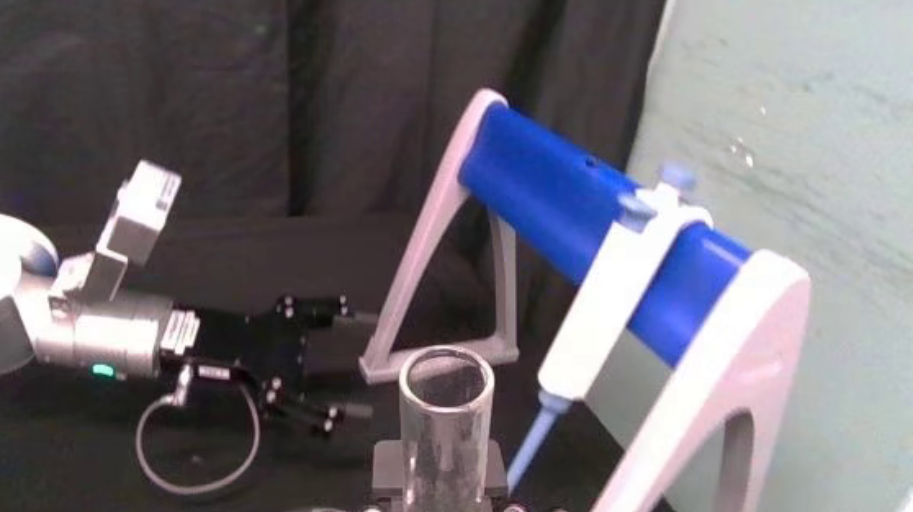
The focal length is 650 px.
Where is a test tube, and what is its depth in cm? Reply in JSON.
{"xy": [445, 380], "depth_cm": 13.1}
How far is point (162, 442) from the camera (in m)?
0.511
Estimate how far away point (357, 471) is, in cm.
50.8
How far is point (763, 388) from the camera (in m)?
0.320
